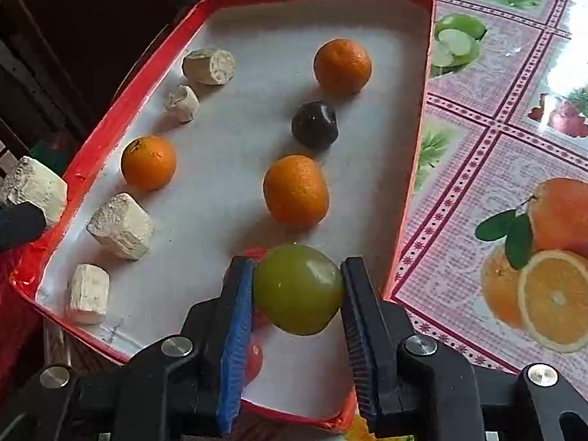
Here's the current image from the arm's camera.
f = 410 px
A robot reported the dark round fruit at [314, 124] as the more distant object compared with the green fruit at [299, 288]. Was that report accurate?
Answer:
yes
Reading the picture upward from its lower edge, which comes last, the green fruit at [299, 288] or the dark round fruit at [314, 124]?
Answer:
the dark round fruit
